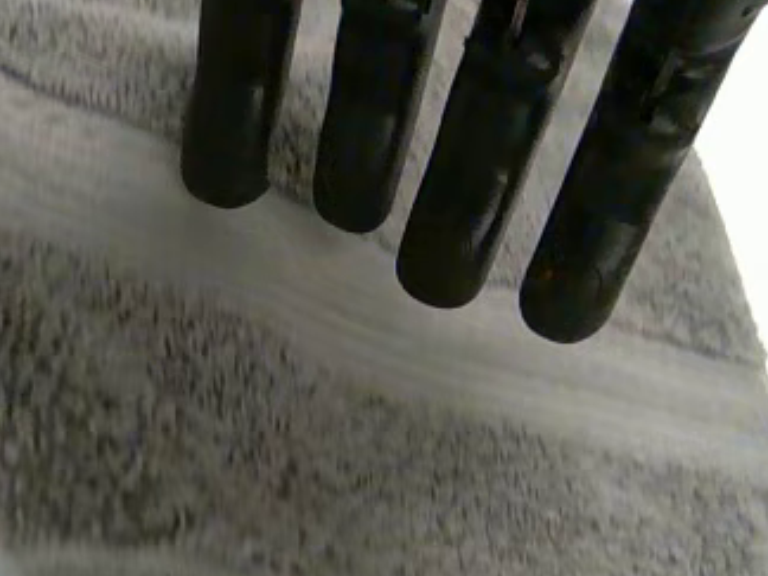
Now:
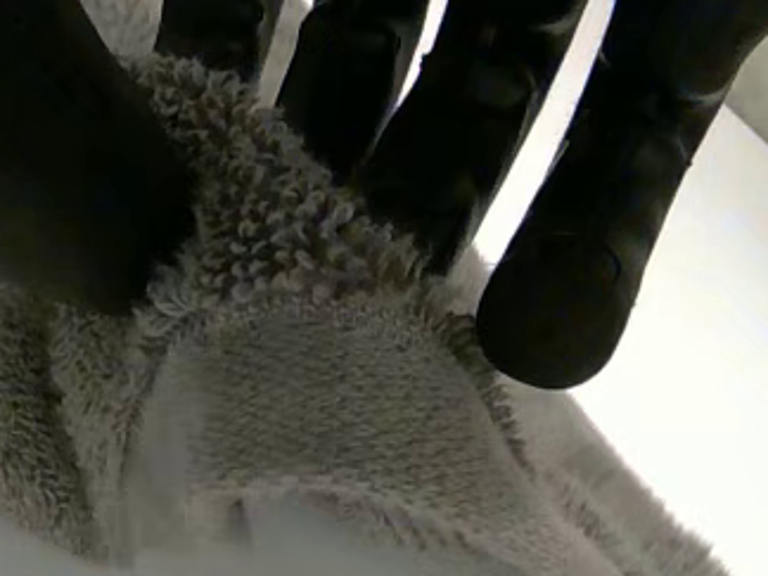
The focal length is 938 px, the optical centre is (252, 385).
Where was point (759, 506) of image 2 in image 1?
out of view
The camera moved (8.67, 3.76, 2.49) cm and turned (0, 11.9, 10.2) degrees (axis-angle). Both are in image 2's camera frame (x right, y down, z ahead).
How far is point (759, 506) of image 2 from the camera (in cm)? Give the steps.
In image 1: out of view, so can't triangulate
Depth by eye ≈ 28.1 cm
